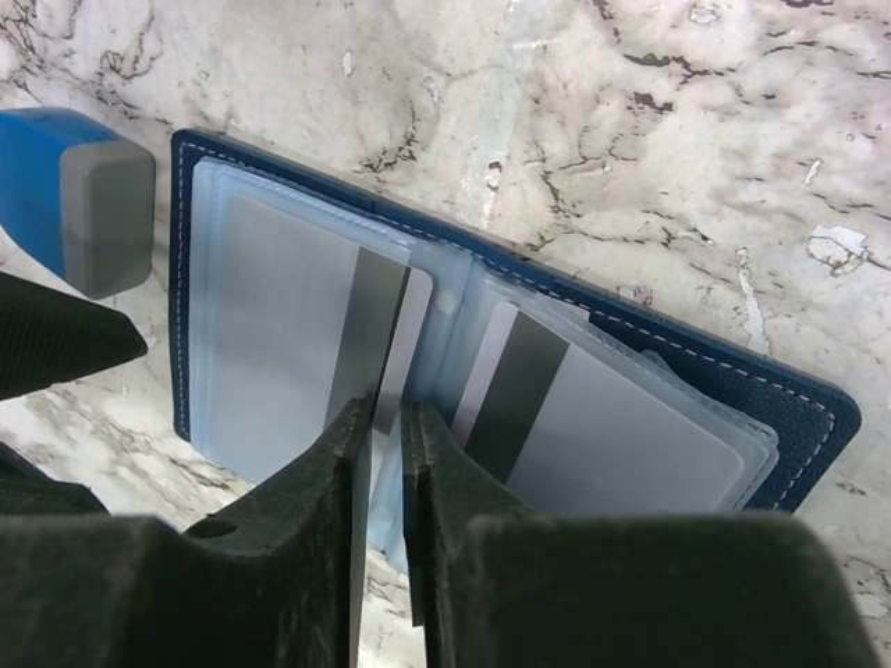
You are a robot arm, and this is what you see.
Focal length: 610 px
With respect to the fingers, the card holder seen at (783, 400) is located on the right.
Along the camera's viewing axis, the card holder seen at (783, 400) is eleven centimetres out.
